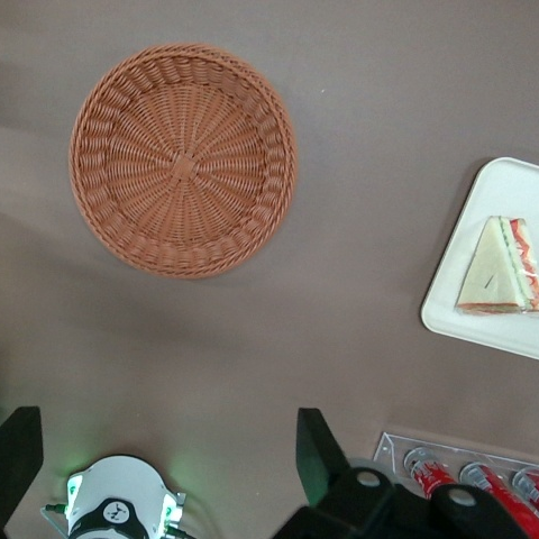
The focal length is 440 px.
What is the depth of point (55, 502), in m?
0.764
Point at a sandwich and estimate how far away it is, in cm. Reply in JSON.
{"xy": [501, 270], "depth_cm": 58.9}
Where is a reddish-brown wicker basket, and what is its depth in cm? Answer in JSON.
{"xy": [183, 158], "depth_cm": 60.0}
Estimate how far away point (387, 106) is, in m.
0.587
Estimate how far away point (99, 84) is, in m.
0.534
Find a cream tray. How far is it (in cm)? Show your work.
Position in the image: (518, 191)
Edges: (488, 345), (536, 165)
Size in pixels = √((536 - 488)² + (345 - 165)²) = 186 px
True size ≈ 27.0 cm
Depth = focal length × true size / size in pixels = 440 × 27.0 / 186 = 63.9 cm
